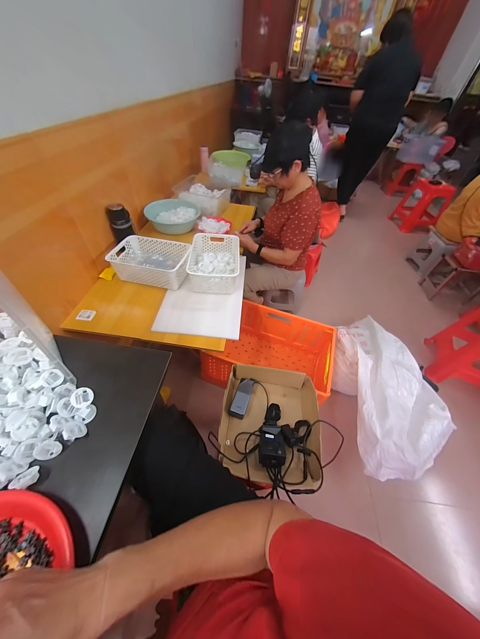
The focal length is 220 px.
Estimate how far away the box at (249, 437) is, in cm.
75.5
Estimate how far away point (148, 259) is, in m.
0.93
